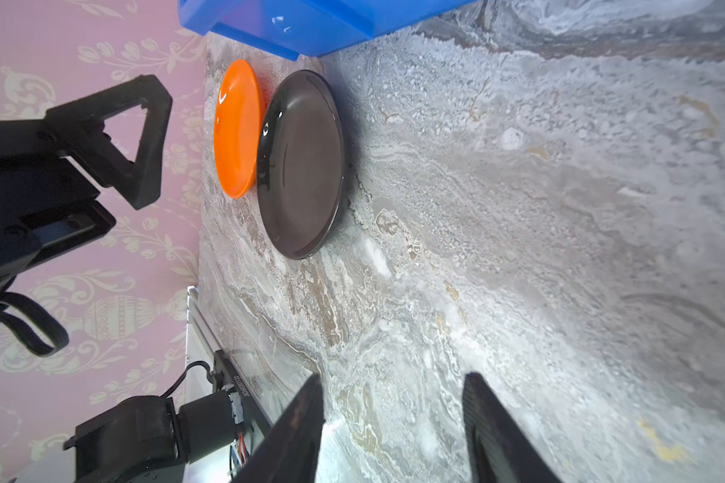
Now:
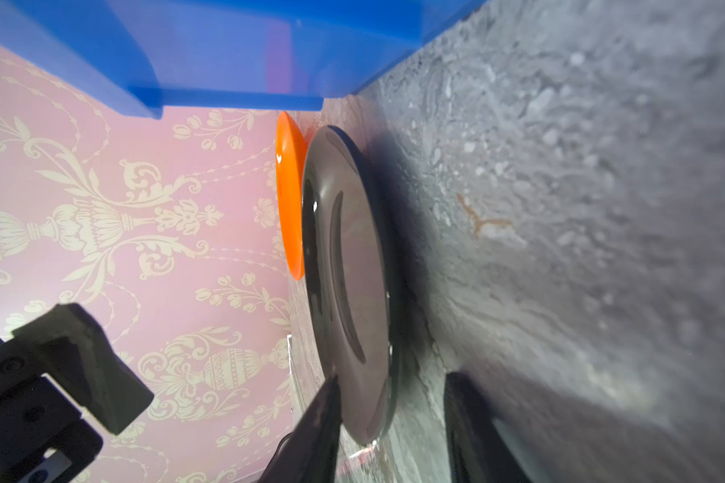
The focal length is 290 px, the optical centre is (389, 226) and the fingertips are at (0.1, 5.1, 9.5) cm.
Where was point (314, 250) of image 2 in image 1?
[268, 154]
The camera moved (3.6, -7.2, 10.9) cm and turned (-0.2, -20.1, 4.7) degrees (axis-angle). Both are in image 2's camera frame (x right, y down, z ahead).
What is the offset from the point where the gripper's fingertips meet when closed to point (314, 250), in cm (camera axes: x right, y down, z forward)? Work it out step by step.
In image 1: (268, 154)
Lens distortion: small, but non-square pixels can throw off triangulation
Depth by eye ≈ 20.8 cm
Right of the camera = (x - centre x) * depth / focal length = (314 - 389) * 20.8 / 290 = -5.4 cm
Down from the camera = (y - centre y) * depth / focal length = (250 - 226) * 20.8 / 290 = 1.7 cm
From the fingertips = (right, down, depth) - fingertips = (-5.4, 1.7, 20.8) - (0.1, 5.1, 9.5) = (-5.5, -3.4, 11.3) cm
Between the fingers? no
